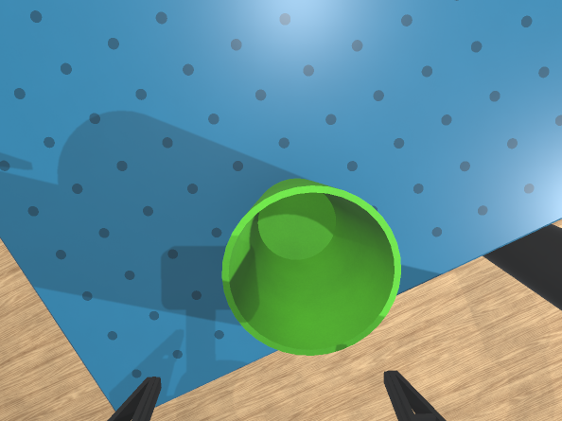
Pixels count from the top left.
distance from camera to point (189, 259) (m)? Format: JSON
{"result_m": 0.311}
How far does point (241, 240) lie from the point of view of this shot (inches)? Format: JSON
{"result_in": 9.3}
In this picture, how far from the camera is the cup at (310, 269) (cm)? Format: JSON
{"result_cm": 29.4}
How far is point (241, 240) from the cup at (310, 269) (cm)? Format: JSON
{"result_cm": 7.2}
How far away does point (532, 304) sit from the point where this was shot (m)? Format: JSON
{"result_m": 0.990}
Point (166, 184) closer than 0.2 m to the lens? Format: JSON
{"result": false}
